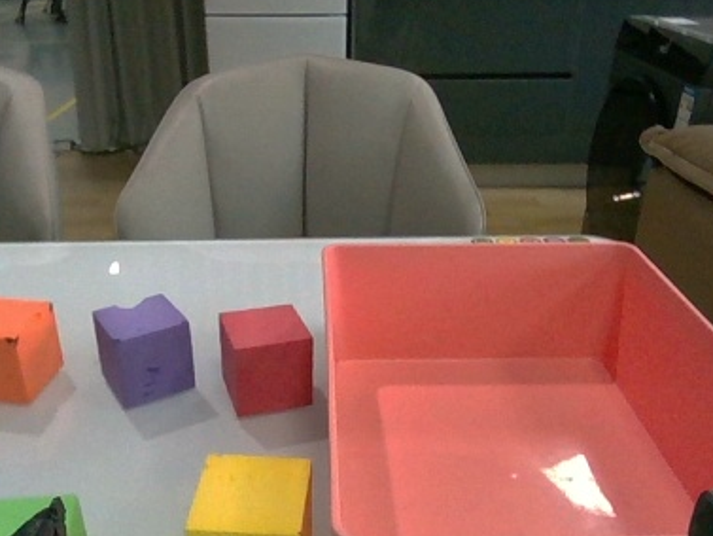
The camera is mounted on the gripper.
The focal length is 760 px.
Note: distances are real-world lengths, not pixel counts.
Give an estimate of the distance between the spot at (303,529) and the spot at (106,447).
0.210 metres
Is the distance from the camera to the spot at (452,222) smaller than the distance from the camera to the spot at (399,432)? Write 1 for yes and 0 for no.
0
For the spot at (384,139) and the spot at (469,319), how much farther from the camera is the first?
0.434 metres
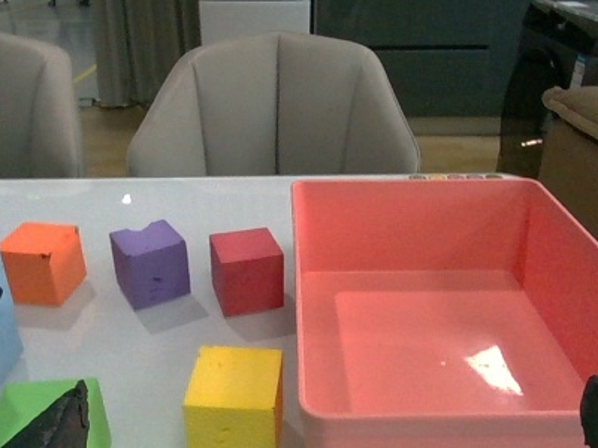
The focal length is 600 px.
Give an estimate of the distance between the spot at (519,363) and the spot at (219,330).
0.265 metres
Is the distance from the camera to the spot at (381,156) smaller than the distance from the camera to the spot at (437,238)? Write 1 for yes and 0 for no.
0
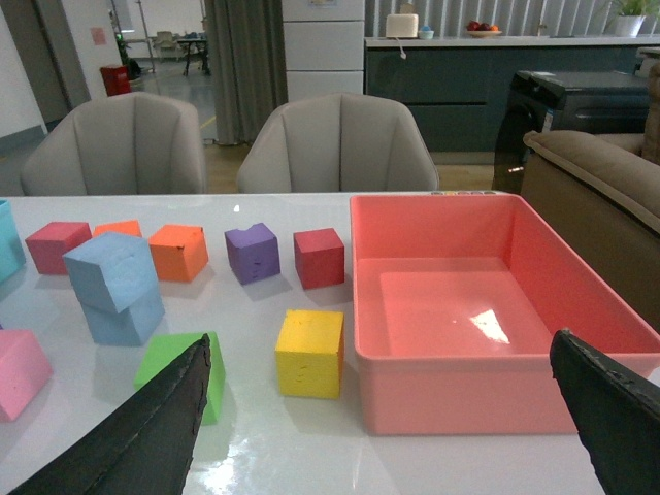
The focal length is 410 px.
Give an estimate of the distance between the spot at (122,156) and the spot at (375,387).
1.011 metres
Is the distance from the camera to the spot at (375,387) smaller than the distance from the camera to the spot at (122,156)? Write 1 for yes and 0 for no.
1
